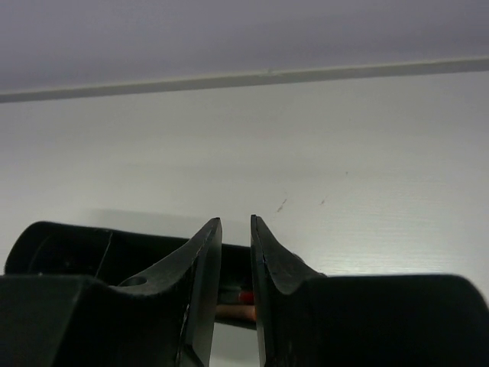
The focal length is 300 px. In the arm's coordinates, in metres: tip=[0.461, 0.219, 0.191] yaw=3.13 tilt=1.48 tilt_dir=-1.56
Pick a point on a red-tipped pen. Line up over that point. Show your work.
Red-tipped pen: pixel (238, 297)
Spot straight below the gripper: (276, 302)
Gap right in the image ≈ -0.031 m
Gap up in the image ≈ 0.002 m
Image right, in the arm's axes = (cos(yaw), sin(yaw)) = (cos(3.13), sin(3.13)) = (-1.000, 0.012)
Image up, in the arm's axes = (-sin(yaw), cos(yaw)) = (-0.012, -1.000)
Move = gap right × image right + gap up × image up = -0.031 × (-1.000, 0.012) + 0.002 × (-0.012, -1.000) = (0.031, -0.002) m
New position = tip + move = (0.461, 0.219) + (0.031, -0.002) = (0.492, 0.217) m
Length of the move = √(0.031² + (-0.002)²) = 0.031 m
Lined up already (within 0.02 m)? 0.031 ≥ 0.02, so no
